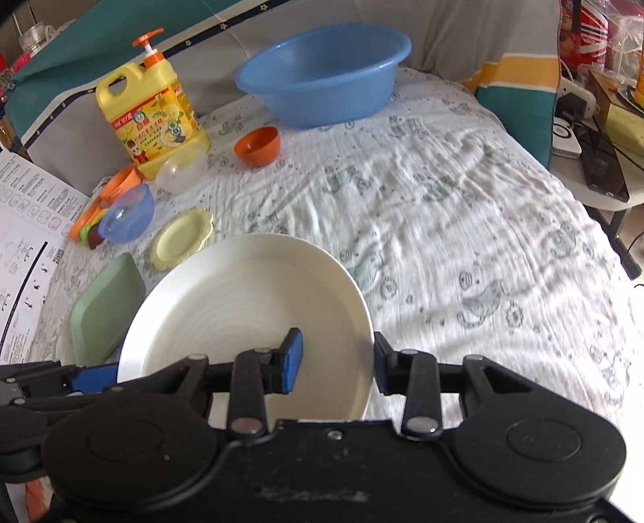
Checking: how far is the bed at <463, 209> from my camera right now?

10.0 inches

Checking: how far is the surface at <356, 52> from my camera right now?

17.3 inches

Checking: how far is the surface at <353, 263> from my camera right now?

9.8 inches

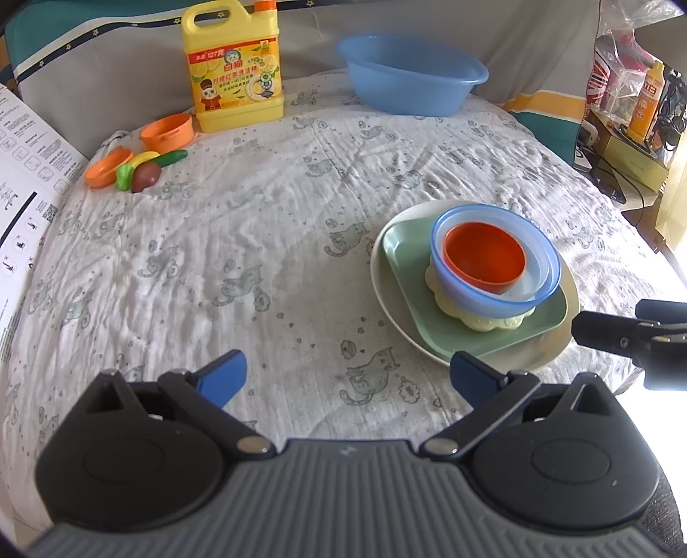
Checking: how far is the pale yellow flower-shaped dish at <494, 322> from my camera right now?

8.6 inches

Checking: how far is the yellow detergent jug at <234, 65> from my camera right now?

15.0 inches

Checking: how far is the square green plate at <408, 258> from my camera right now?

10.7 inches

